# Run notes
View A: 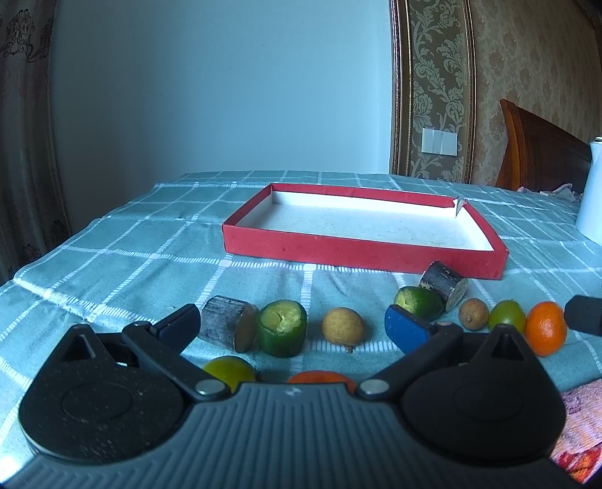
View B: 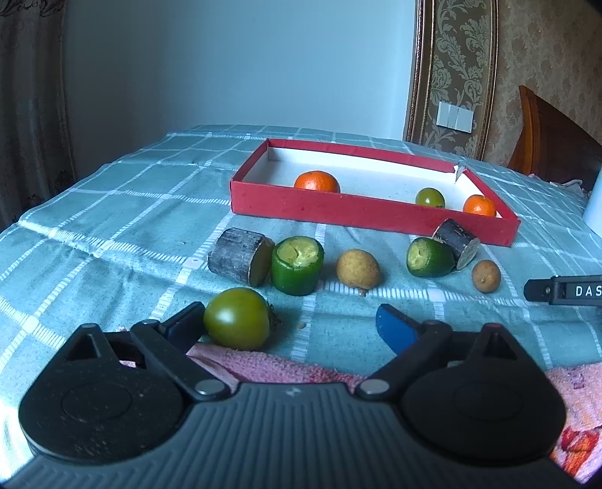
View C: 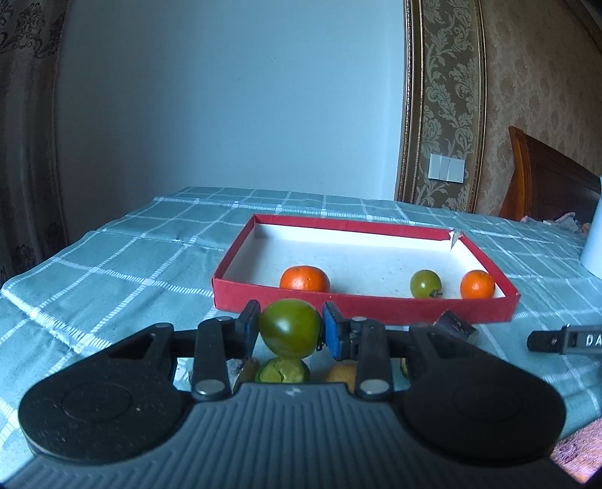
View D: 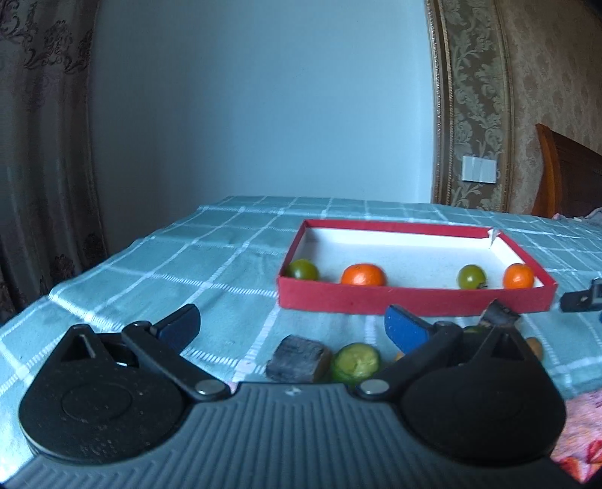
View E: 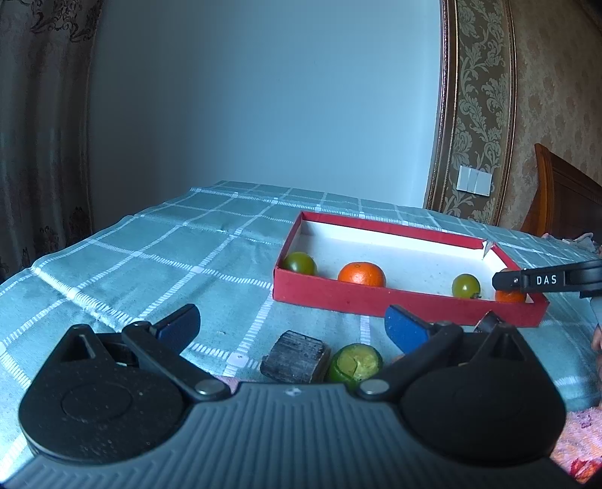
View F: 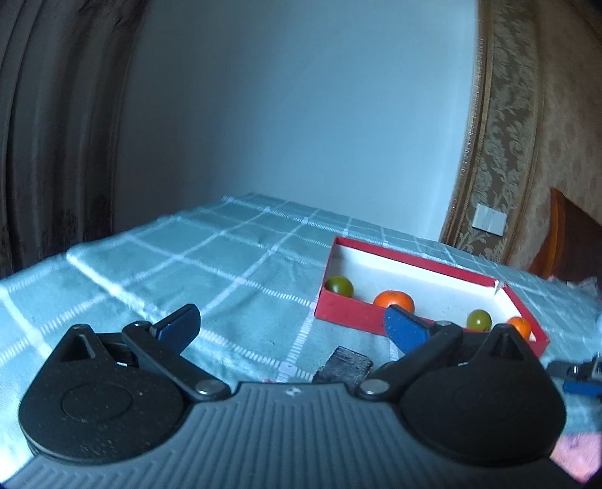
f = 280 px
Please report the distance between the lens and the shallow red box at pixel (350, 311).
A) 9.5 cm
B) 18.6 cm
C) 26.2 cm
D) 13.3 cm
C
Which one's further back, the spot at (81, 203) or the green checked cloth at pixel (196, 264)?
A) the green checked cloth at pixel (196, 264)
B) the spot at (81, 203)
B
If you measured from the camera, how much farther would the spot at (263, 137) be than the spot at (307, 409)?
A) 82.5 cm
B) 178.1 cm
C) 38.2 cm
A
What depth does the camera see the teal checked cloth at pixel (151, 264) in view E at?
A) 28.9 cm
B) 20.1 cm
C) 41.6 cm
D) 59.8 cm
A
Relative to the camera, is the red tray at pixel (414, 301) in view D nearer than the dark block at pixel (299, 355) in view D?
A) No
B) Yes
A
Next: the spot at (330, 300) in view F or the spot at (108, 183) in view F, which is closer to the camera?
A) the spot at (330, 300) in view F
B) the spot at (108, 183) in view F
A
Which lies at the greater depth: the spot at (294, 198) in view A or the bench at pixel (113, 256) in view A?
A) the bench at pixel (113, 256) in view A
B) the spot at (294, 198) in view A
B
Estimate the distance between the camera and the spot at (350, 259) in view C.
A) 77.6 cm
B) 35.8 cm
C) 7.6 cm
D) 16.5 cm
B
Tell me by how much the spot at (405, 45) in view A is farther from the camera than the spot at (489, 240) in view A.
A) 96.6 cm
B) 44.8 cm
B
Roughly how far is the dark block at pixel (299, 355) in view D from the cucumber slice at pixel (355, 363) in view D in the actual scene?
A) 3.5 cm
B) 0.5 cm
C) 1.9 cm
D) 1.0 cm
A
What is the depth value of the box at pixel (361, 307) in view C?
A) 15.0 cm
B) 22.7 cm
B
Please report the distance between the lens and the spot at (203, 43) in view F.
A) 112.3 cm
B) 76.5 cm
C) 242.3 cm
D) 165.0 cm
B
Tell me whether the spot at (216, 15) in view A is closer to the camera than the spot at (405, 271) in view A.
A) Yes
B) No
B
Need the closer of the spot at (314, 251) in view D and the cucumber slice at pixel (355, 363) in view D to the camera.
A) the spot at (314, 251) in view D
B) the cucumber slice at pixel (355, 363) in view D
B
